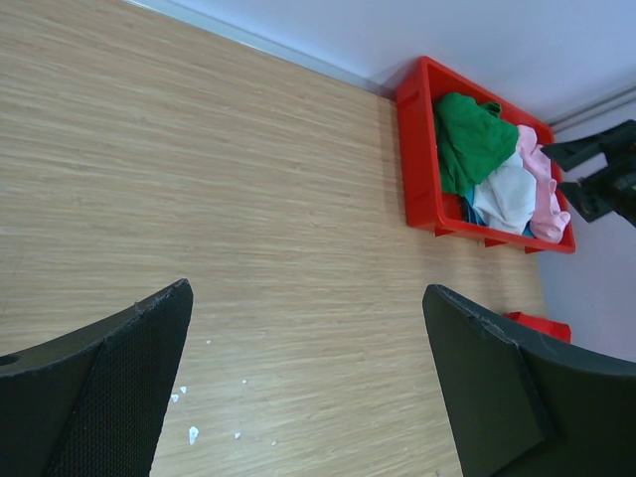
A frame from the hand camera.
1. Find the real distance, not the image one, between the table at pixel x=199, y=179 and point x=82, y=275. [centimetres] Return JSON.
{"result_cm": 15.7}
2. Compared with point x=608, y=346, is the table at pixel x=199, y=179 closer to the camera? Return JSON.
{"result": true}
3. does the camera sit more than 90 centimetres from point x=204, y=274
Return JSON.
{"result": false}
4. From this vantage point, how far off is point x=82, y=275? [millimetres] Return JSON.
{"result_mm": 359}
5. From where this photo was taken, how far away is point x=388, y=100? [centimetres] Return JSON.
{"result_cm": 67.6}
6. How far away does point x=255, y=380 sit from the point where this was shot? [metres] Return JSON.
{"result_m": 0.431}
